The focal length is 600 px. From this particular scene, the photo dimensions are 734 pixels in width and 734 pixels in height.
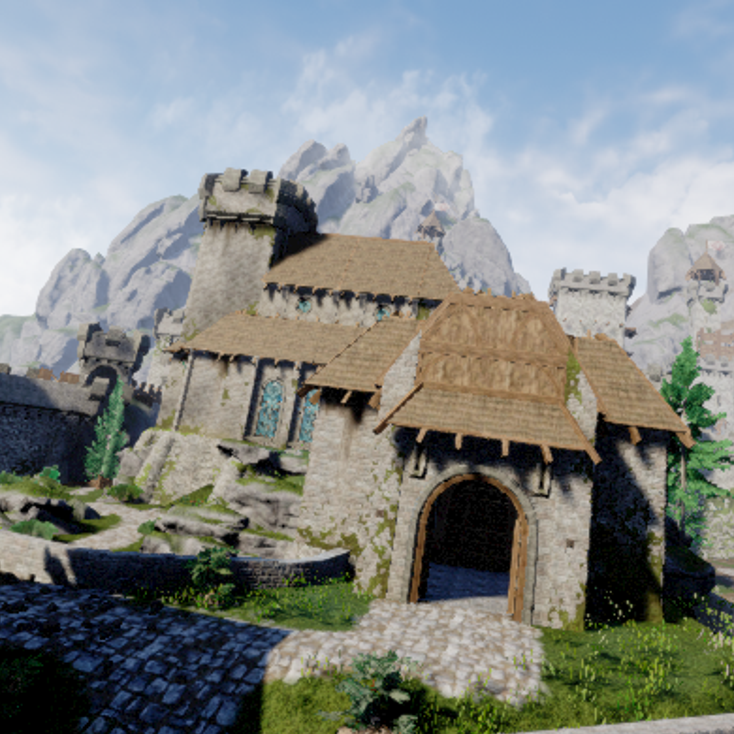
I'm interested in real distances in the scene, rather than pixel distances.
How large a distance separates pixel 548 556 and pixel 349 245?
3492 cm

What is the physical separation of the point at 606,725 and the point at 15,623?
36.1 feet

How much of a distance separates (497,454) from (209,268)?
35194 millimetres

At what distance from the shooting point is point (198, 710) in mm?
11125

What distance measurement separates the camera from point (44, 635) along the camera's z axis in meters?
12.4

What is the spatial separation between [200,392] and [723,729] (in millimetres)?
36272

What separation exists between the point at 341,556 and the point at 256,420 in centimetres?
2208

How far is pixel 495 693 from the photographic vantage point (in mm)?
12294

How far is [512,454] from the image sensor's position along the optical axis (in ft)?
58.1

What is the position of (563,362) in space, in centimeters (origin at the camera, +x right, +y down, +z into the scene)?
(594, -20, 1775)

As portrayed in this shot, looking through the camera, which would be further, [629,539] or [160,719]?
[629,539]

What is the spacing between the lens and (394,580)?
58.6 feet

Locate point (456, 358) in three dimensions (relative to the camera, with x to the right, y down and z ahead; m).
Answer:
(2.81, -0.33, 18.50)

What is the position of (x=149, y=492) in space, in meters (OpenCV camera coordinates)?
(-13.66, 7.69, 40.79)

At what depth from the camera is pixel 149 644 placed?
1260 cm

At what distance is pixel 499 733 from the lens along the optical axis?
11.0 m

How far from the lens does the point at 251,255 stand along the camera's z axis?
46896mm

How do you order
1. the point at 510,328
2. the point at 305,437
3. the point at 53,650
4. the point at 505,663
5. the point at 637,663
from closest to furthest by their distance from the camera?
the point at 53,650 → the point at 505,663 → the point at 637,663 → the point at 510,328 → the point at 305,437

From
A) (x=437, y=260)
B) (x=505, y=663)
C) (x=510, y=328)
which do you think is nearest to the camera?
(x=505, y=663)

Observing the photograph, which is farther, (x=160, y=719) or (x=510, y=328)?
(x=510, y=328)

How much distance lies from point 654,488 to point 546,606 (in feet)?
18.9

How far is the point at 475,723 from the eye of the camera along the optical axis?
441 inches

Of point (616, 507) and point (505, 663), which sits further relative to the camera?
point (616, 507)
